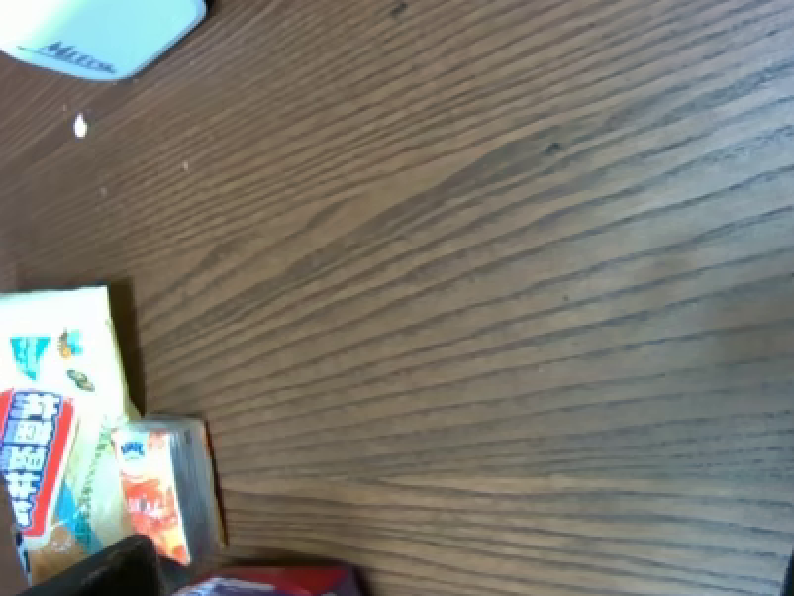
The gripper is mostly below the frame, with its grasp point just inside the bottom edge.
**How much do the fingers need to go left or right to get in line with the shiny snack bag at (42, 331) in metres? No need to be exact. Tell me briefly.**
0.24 meters left.

**Along the approach direction, how far must the gripper still advance to reach the shiny snack bag at (42, 331) in metres? No need to be exact. Tell me briefly.**
The shiny snack bag at (42, 331) is 0.25 meters ahead.

